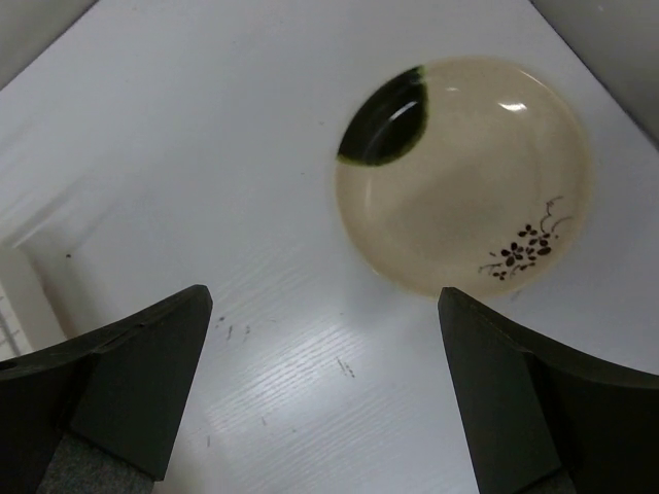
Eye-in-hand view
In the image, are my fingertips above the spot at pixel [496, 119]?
no
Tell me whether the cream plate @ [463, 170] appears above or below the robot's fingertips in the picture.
above
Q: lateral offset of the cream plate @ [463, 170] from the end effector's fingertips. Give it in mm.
85 mm to the right
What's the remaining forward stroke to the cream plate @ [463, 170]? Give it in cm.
12.2 cm
